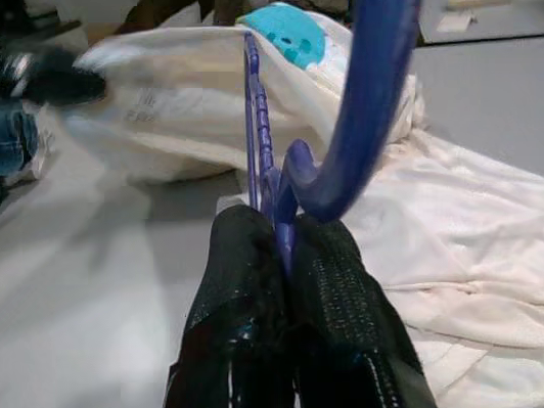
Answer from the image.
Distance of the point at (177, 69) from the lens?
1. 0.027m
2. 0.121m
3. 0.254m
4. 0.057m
3.
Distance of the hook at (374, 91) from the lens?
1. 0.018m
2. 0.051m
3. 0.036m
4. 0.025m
2.
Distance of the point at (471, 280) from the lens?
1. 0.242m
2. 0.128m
1.
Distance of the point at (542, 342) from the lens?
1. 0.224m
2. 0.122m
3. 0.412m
1.
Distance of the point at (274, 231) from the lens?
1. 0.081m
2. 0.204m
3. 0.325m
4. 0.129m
1.
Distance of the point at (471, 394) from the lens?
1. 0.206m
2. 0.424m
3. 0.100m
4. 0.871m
1.
